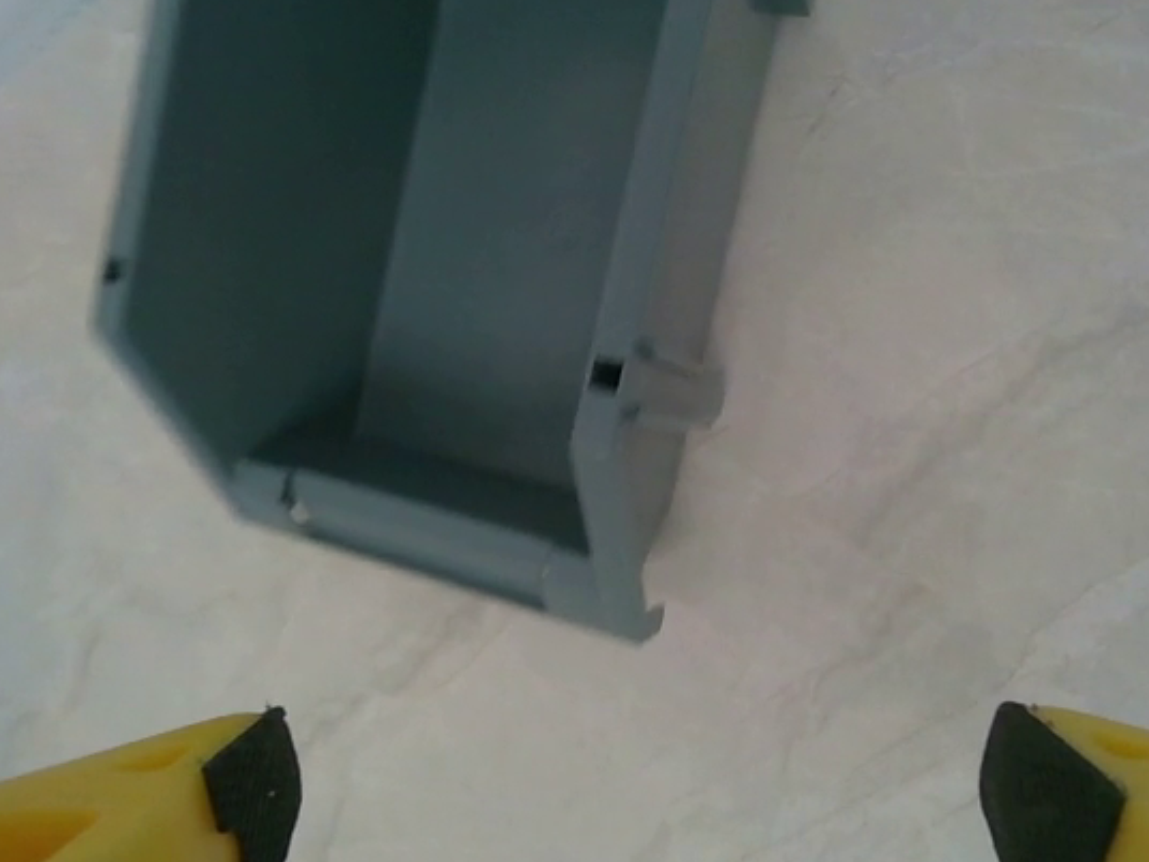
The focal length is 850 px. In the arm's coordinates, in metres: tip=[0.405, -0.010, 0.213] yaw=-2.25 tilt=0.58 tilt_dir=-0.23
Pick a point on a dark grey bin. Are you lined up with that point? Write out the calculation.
Dark grey bin: at (436, 166)
Spot straight below the gripper: (797, 574)
Offset right in the image ~ -0.132 m
Offset up in the image ~ 0.154 m
Image right, in the arm's axes = (cos(yaw), sin(yaw)) = (cos(-2.25), sin(-2.25)) = (-0.628, -0.778)
Image up, in the arm's axes = (-sin(yaw), cos(yaw)) = (0.778, -0.628)
Move = offset right * image right + offset up * image up = -0.132 * (-0.628, -0.778) + 0.154 * (0.778, -0.628) = (0.203, 0.006) m
Goal = tip + move = (0.405, -0.010) + (0.203, 0.006) = (0.608, -0.004) m
Length of the move = sqrt(0.203**2 + 0.006**2) = 0.203 m
Lined up (within 0.02 m)? 0.203 >= 0.02, so no
